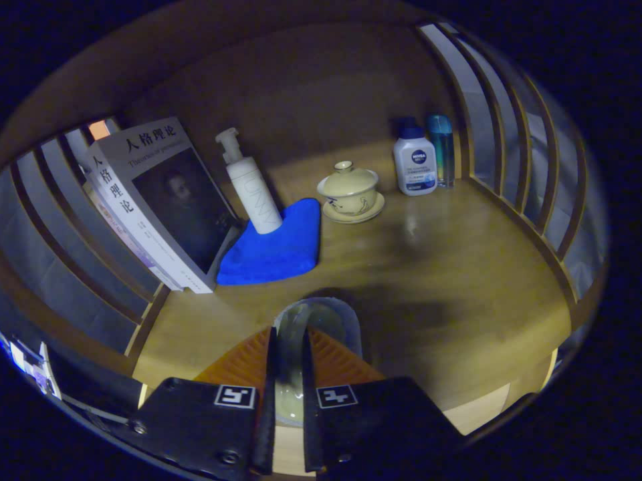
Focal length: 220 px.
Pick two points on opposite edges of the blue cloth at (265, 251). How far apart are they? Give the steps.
True span ≈ 14.4 cm
Edge pixels: (218, 272), (319, 229)
Span in the image = √((319 − 218)² + (272 − 229)²) = 110 px
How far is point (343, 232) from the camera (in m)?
0.28
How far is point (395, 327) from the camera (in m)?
0.15
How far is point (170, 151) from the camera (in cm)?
23.5
